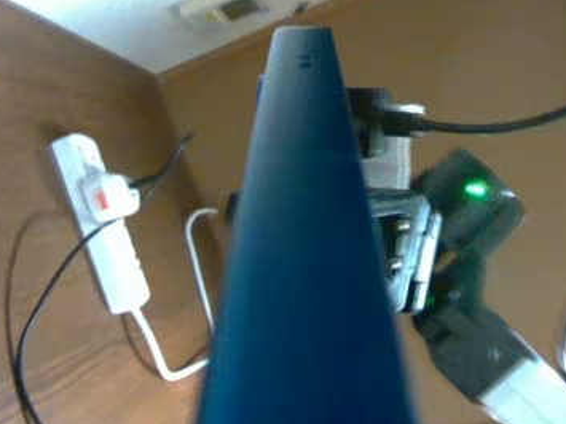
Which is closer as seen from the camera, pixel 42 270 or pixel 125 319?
pixel 42 270

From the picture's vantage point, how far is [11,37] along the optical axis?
23.10 inches

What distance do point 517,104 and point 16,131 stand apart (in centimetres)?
78.1

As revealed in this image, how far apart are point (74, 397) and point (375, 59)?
0.744 metres

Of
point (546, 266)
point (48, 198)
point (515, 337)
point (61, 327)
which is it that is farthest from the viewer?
point (546, 266)

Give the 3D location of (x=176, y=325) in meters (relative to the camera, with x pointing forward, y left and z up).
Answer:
(0.718, 0.146, -0.157)

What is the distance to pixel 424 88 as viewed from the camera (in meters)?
0.929

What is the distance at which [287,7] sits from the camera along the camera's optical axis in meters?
0.919

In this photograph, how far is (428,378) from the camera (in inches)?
36.93

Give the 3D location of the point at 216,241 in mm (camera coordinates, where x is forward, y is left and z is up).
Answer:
(998, 126, -57)

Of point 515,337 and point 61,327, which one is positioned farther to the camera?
point 61,327

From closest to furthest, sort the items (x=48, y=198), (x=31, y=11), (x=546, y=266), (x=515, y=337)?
1. (x=515, y=337)
2. (x=48, y=198)
3. (x=31, y=11)
4. (x=546, y=266)

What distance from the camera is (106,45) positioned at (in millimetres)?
814

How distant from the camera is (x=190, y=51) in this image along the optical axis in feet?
3.166

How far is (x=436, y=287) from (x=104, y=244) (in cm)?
37.4

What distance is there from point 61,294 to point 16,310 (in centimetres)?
6.5

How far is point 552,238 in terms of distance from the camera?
2.921 feet

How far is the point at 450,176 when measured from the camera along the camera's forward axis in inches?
14.24

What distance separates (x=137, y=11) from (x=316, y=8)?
1.175 ft

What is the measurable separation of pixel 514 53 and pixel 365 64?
0.262m

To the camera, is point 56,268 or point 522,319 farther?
point 522,319

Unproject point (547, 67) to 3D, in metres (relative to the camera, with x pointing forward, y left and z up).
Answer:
(0.886, -0.465, 0.253)

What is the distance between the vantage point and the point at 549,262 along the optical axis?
0.892 m
